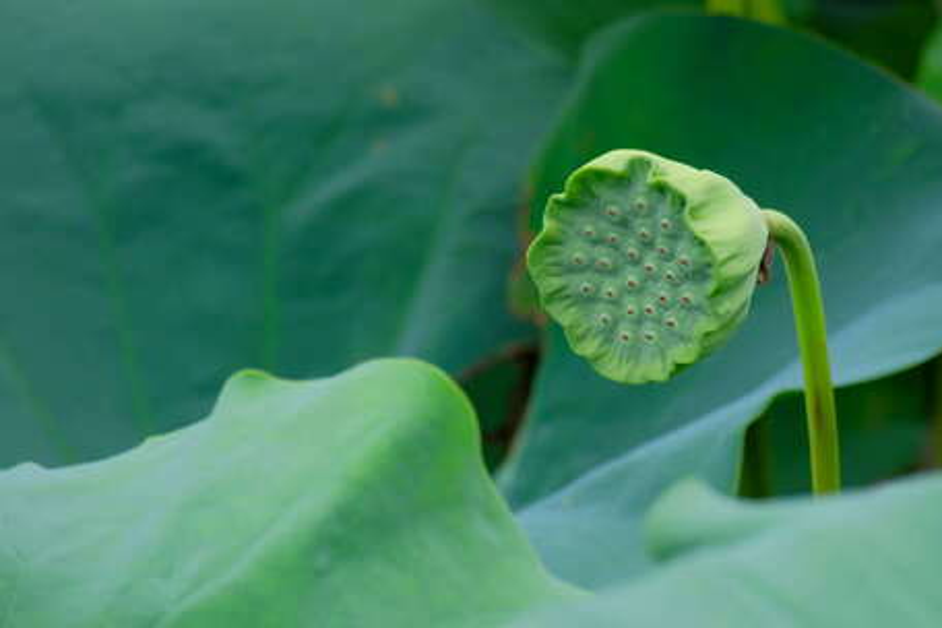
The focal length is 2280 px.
* **the lotus seed pod at (x=647, y=263)–the large green lotus leaf at (x=800, y=164) distance:** 15.7 inches
* **the lotus seed pod at (x=647, y=263) est. width:** 3.2 inches
* **farther from lens, the curved green stem at (x=810, y=350) or the large green lotus leaf at (x=800, y=164):** The large green lotus leaf
